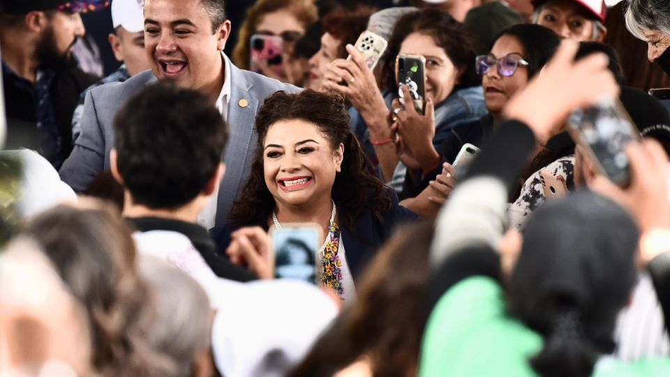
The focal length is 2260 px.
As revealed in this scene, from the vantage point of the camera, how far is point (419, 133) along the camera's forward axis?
869cm

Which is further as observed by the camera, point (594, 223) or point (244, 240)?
point (244, 240)

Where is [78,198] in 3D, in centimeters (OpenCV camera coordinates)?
(-63, 2, 556)

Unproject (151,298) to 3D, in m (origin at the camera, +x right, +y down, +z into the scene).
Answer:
(-0.31, 0.18, 3.78)

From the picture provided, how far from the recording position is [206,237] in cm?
466

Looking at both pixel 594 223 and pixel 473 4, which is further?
pixel 473 4

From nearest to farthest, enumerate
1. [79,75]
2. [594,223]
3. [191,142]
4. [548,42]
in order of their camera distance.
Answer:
1. [594,223]
2. [191,142]
3. [548,42]
4. [79,75]

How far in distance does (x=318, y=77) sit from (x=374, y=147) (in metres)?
1.32

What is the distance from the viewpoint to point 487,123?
8805 mm

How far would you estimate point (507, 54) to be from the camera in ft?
28.4

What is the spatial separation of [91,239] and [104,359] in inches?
7.8

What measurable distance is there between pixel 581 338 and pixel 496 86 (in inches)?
225

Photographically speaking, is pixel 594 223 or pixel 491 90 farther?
pixel 491 90

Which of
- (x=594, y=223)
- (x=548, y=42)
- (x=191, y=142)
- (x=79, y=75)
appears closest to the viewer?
(x=594, y=223)

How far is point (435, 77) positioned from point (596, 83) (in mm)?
5689

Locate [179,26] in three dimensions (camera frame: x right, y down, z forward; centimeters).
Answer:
(-55, -57, 798)

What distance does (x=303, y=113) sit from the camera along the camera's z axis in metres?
7.27

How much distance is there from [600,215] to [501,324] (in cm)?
21

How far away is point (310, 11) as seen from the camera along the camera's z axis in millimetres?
11680

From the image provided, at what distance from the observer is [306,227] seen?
4875mm

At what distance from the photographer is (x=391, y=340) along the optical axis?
11.9ft

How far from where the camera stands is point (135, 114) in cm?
466

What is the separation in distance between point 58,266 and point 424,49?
581 cm
